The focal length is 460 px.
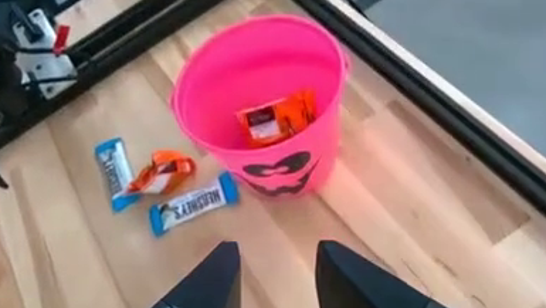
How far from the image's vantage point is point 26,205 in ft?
1.719

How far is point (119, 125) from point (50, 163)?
0.098 meters

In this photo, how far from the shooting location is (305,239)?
42.7 cm

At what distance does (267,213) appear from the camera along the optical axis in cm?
45.0

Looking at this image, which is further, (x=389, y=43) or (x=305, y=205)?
(x=389, y=43)

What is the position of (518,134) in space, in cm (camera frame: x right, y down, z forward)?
(69.0, -5.4, 134.3)

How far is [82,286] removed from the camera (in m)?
0.451

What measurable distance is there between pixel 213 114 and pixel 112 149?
0.155m

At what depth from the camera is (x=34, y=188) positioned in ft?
1.758

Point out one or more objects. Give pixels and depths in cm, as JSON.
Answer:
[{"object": "orange candy", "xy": [277, 119], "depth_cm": 46.8}]

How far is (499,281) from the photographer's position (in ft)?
1.218

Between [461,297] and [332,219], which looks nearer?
[461,297]

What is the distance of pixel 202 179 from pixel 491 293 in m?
0.288

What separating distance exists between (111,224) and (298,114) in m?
0.230

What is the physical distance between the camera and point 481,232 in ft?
1.299

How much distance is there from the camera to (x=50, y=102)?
590mm

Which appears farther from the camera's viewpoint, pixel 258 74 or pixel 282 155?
pixel 258 74

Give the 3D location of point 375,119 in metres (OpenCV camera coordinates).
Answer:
(0.103, -0.034, 0.480)
